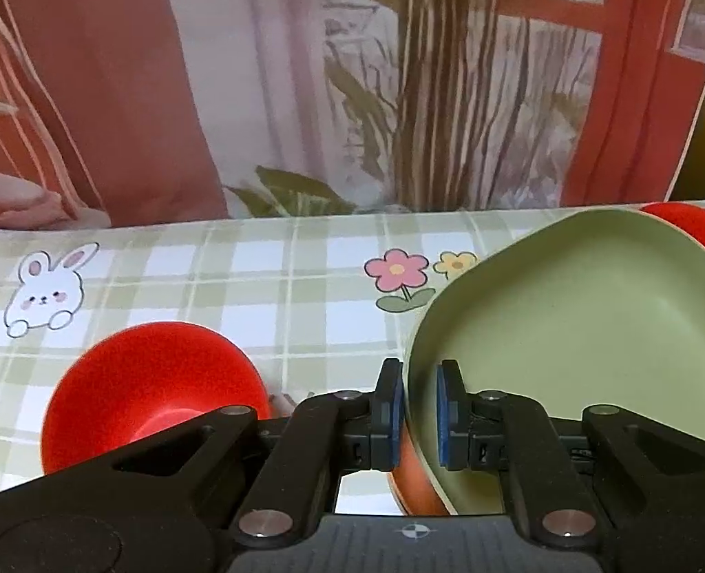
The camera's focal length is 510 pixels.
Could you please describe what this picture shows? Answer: A black gripper grasps the rim of a pale green dish beside a red bowl on a checked cloth with bunny and flower drawings, in front of a printed backdrop.
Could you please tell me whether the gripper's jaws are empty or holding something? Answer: Holding something
What's the range from the camera to the tabletop at [261, 280], in meters? Answer: 0.325 metres
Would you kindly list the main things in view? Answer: Black gripper, green dish, red bowl, checked tablecloth, printed backdrop
